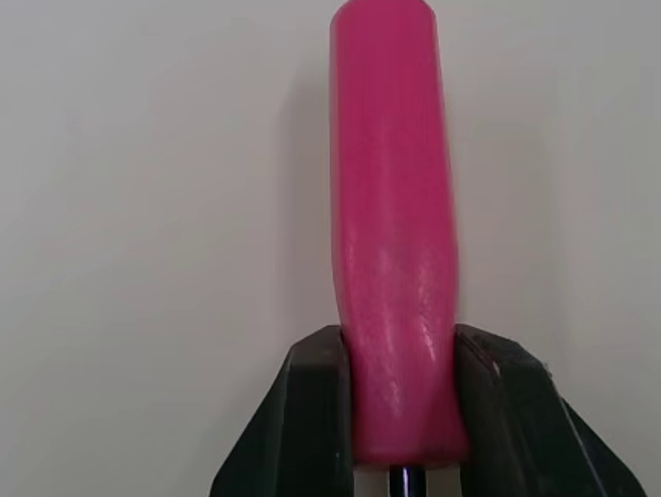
true distance point <623, 283> to the screwdriver at <387, 195>: 5.3 centimetres
true distance point <404, 465> to point <355, 307>: 2.3 centimetres
true distance point <583, 230> to point <453, 289>: 4.3 centimetres
true distance point <299, 74> to point <654, 335>: 9.0 centimetres
more remote of point <453, 289> and point <623, 283>: Point <623, 283>
